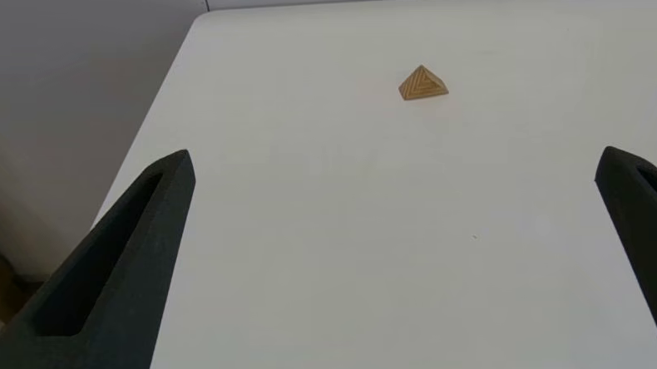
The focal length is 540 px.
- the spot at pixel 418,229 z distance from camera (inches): 16.5
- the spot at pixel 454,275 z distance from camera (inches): 15.1
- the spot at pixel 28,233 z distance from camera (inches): 45.8
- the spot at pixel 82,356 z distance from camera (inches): 2.9
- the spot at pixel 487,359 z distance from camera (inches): 13.1
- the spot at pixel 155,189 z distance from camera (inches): 4.3
